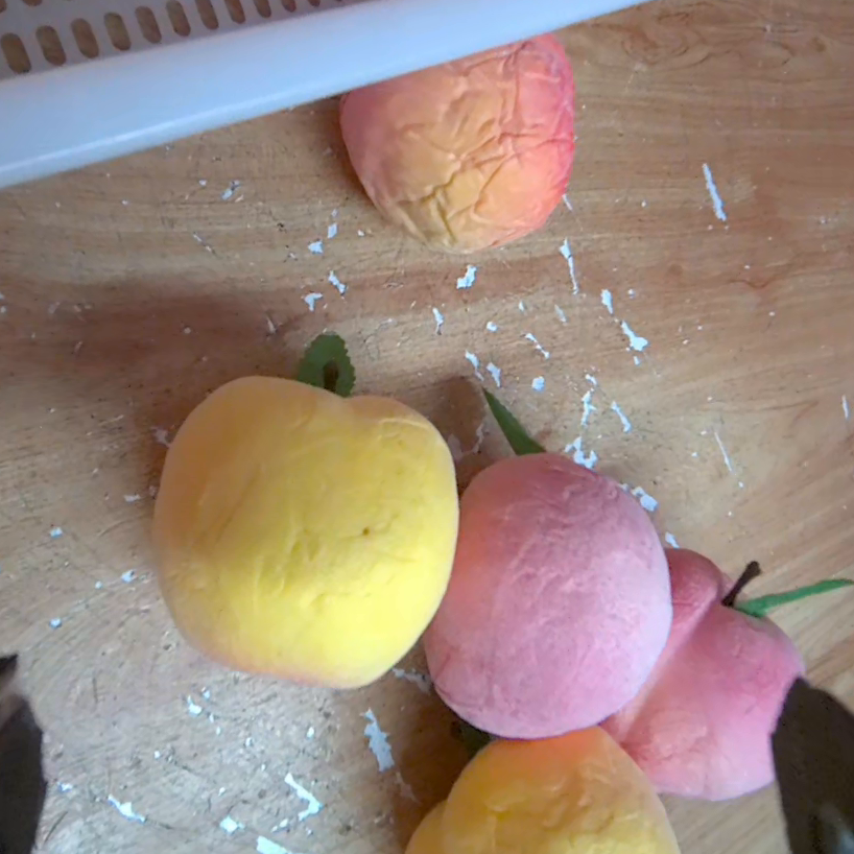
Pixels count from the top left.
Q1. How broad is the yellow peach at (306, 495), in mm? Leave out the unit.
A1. 72

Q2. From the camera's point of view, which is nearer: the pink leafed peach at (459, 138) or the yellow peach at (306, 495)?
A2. yellow peach

